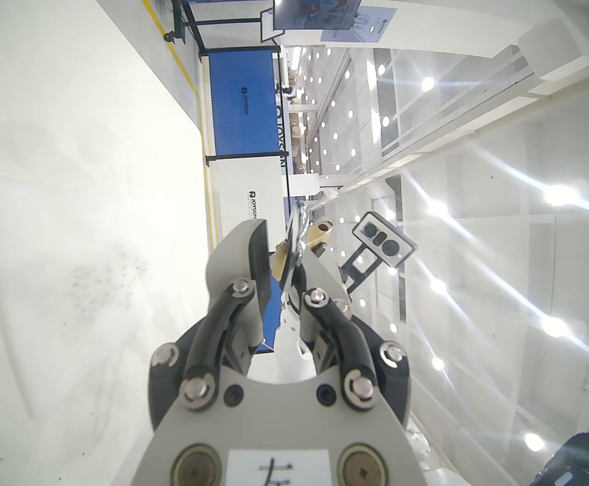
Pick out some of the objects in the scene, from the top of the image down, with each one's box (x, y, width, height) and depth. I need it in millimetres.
blue poster: [321, 6, 75, 37]; 2602 mm
blue barrier panel: [208, 50, 71, 105]; 2900 mm
ceiling light: [422, 77, 13, 15]; 5163 mm
white barrier panel: [211, 156, 74, 95]; 3165 mm
ceiling light: [428, 200, 20, 18]; 5886 mm
ceiling light: [430, 278, 16, 16]; 5915 mm
ceiling light: [432, 357, 13, 14]; 5976 mm

